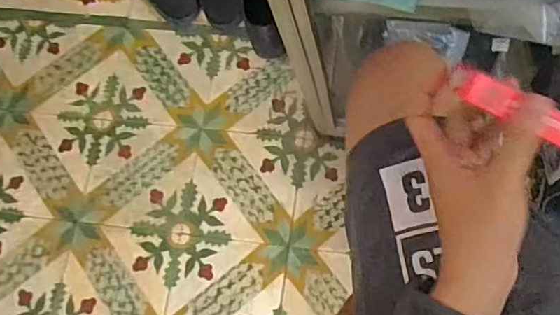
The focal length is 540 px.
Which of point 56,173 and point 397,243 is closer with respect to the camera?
point 397,243

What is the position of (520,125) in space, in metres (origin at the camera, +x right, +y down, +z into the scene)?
(0.144, -0.019, 0.312)

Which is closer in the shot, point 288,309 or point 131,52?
point 288,309

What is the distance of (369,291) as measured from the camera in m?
0.443

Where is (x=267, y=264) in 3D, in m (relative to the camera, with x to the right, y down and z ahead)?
(-0.018, 0.187, 0.988)

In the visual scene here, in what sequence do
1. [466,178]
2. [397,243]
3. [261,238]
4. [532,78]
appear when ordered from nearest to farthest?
[466,178] < [397,243] < [532,78] < [261,238]

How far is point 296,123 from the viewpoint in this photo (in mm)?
1031

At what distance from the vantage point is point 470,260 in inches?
12.81

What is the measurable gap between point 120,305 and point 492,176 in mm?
833

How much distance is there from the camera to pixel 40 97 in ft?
3.615

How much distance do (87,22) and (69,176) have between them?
310mm

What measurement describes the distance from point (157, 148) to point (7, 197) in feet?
0.931

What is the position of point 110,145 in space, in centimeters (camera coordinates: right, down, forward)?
(-31.6, -2.4, 107.5)

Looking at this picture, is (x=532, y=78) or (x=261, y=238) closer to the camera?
(x=532, y=78)

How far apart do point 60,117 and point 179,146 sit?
0.234m

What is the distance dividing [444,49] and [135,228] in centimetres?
63.1

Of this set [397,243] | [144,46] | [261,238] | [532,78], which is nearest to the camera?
[397,243]

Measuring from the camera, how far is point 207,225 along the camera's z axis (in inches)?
40.05

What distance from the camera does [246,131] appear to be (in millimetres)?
1042

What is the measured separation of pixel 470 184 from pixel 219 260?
73.0 cm

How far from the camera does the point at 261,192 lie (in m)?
1.017

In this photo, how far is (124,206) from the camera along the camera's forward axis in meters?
1.045

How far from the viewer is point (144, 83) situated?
108.6 cm
